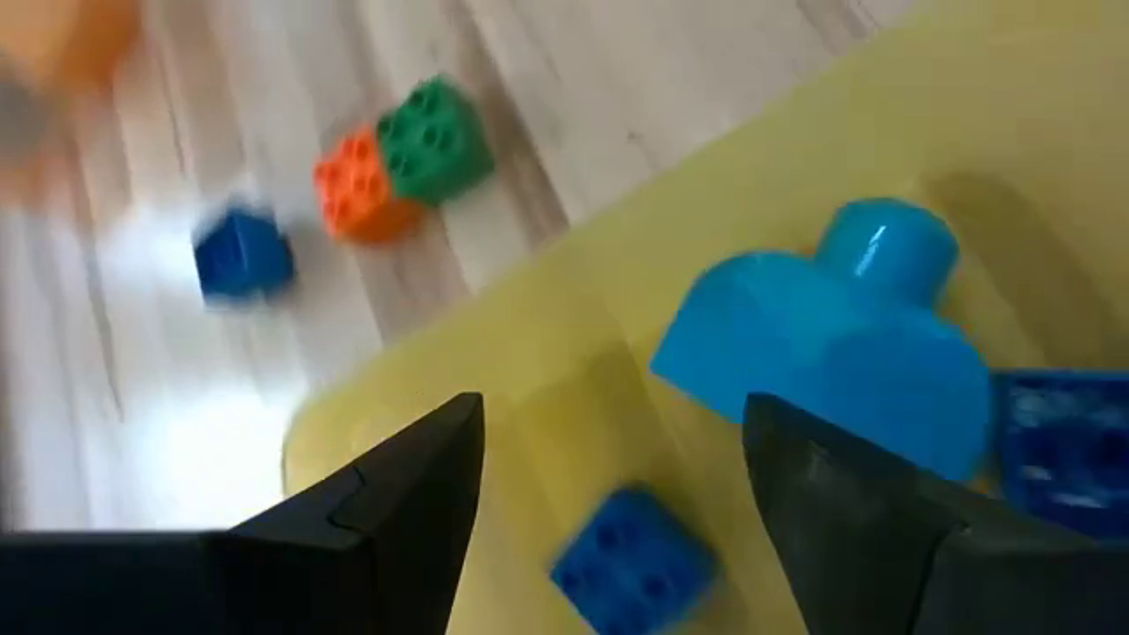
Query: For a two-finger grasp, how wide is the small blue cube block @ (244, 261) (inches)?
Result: around 1.5 in
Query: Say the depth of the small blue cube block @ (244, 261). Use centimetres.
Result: around 23.2 cm
